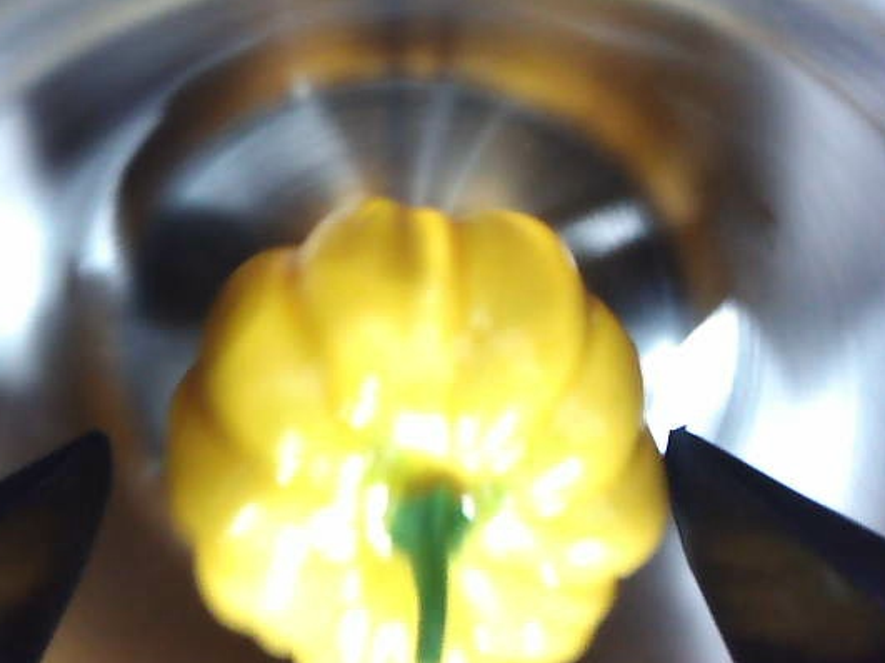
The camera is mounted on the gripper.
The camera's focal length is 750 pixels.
range to the yellow pumpkin seen at <415, 528> from gripper tips (cm):
2.6
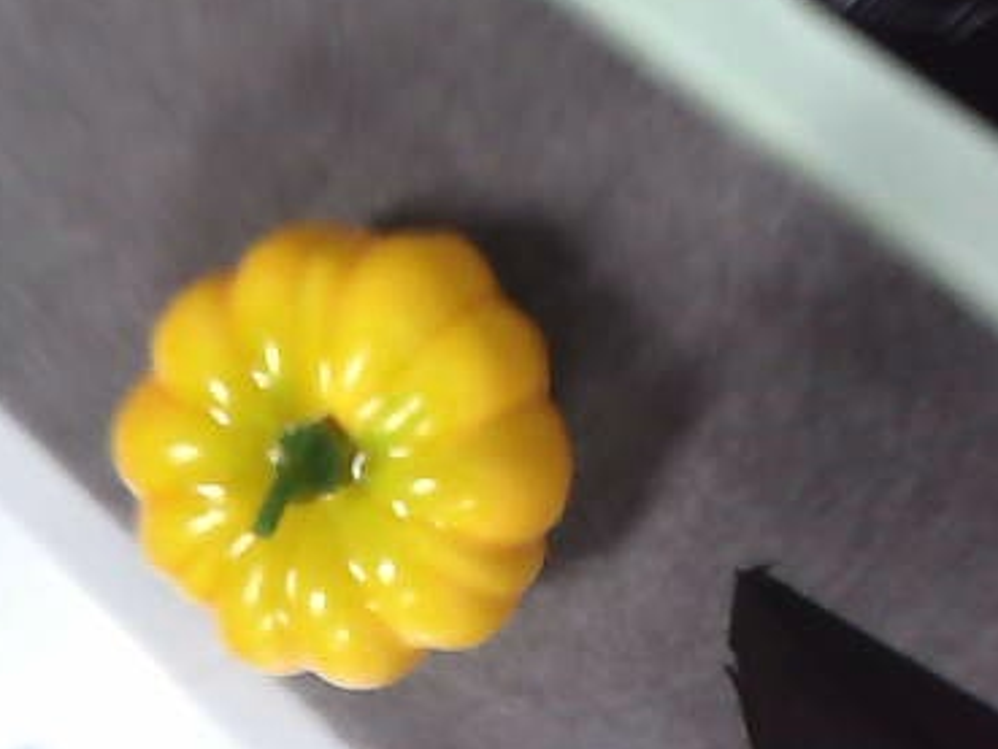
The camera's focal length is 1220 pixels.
range to the pumpkin seen at <344, 452> from gripper tips (cm):
7.6
